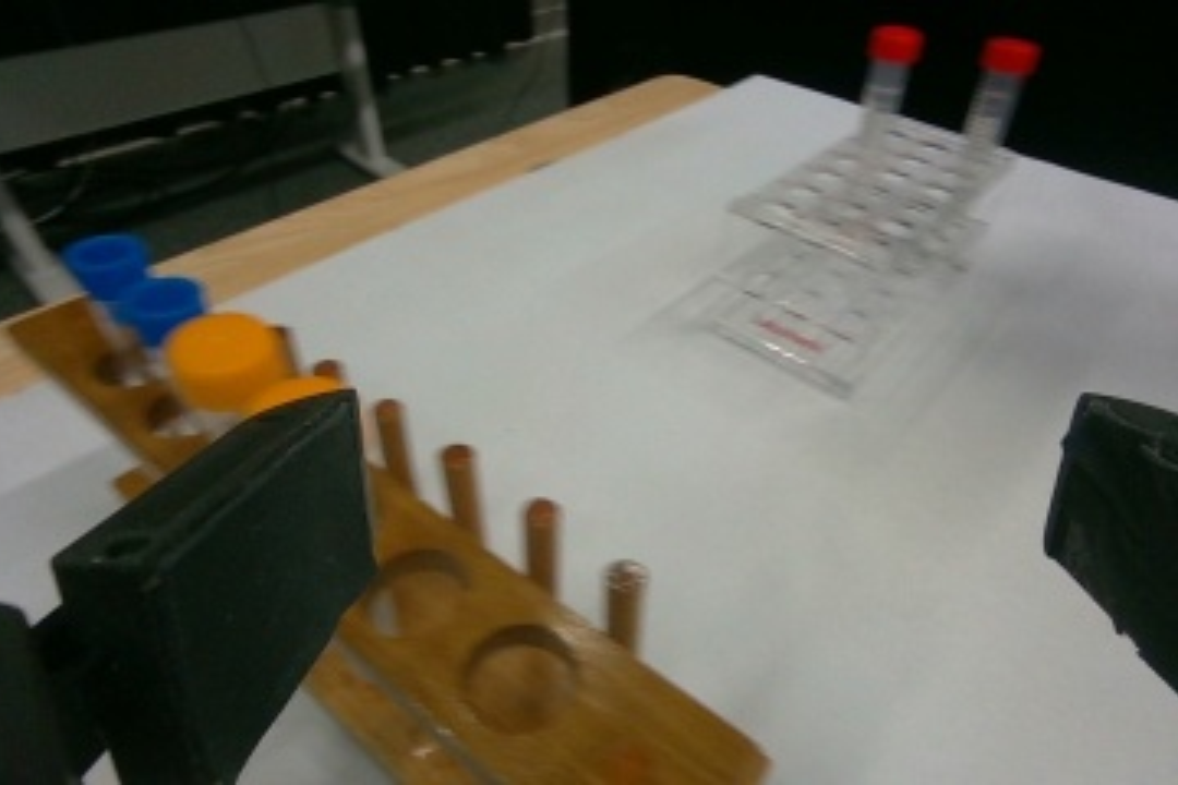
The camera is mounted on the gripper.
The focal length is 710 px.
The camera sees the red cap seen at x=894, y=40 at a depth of 0.338m.
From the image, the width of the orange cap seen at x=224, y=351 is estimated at 0.020m.
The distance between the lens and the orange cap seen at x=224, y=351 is 0.147m.
